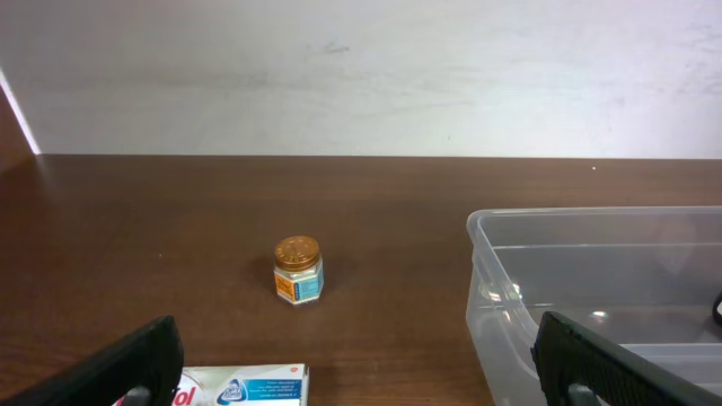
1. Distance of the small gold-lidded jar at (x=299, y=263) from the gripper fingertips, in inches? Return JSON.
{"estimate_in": 9.0}
